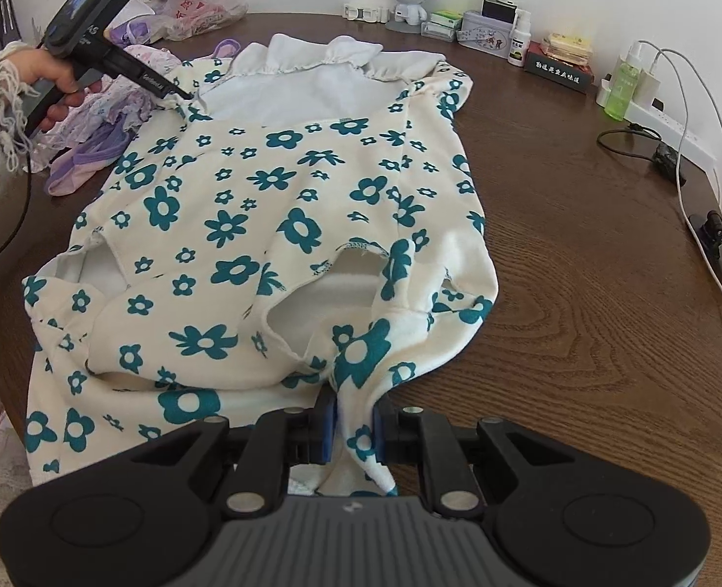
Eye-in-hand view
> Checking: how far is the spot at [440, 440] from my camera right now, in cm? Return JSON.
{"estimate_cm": 7.8}
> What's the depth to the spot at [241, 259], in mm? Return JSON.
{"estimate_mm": 196}
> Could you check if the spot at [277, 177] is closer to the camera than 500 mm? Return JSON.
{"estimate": true}
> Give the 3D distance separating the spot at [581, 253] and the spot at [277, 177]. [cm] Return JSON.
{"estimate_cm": 22.4}
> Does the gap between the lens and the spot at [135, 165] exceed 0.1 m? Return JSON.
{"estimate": true}
